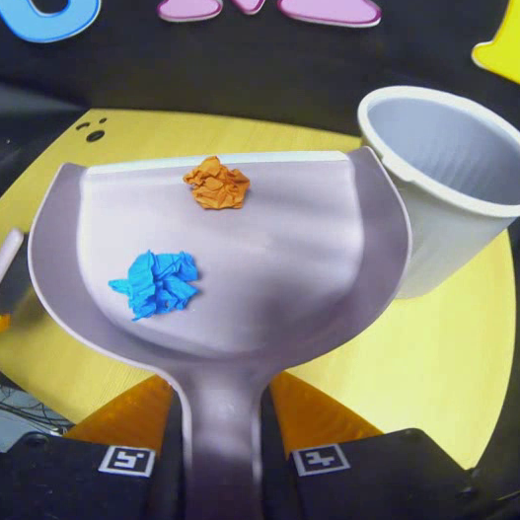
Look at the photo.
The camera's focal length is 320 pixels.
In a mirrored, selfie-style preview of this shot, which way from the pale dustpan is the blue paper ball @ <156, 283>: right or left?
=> Right.
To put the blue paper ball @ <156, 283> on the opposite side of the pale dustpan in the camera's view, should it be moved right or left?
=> Right.
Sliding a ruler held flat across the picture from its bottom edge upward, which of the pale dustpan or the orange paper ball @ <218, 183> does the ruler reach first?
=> The pale dustpan.
